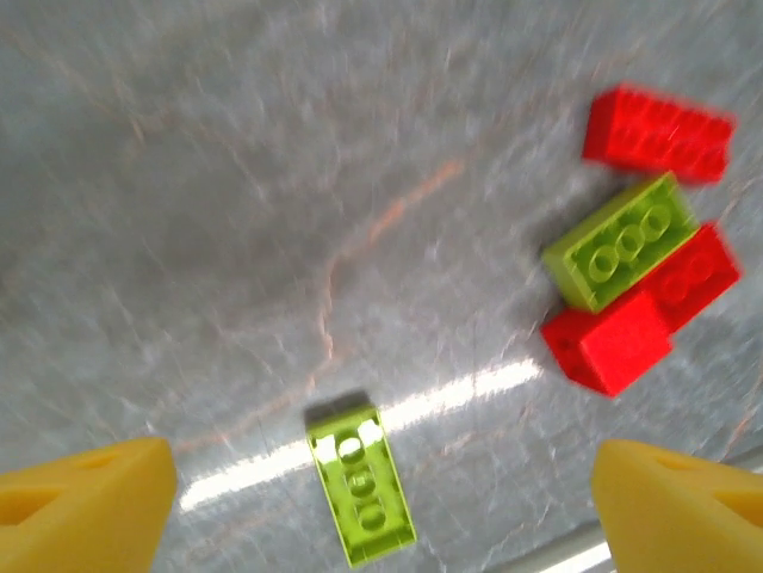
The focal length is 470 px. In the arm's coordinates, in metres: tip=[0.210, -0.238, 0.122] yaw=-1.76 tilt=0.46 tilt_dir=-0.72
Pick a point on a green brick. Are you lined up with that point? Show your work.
Green brick: pixel (608, 253)
Spot straight below the gripper: (320, 353)
Offset right in the image ≈ 0.126 m
Offset up in the image ≈ 0.042 m
Image right, in the arm's axes = (cos(yaw), sin(yaw)) = (cos(-1.76), sin(-1.76)) = (-0.188, -0.982)
Image up, in the arm's axes = (-sin(yaw), cos(yaw)) = (0.982, -0.188)
Move = offset right × image right + offset up × image up = 0.126 × (-0.188, -0.982) + 0.042 × (0.982, -0.188) = (0.018, -0.132) m
Target = tip + move = (0.210, -0.238) + (0.018, -0.132) = (0.228, -0.370) m
Length of the move = √(0.018² + (-0.132)²) = 0.133 m
Lined up (within 0.02 m)? 0.133 ≥ 0.02, so no
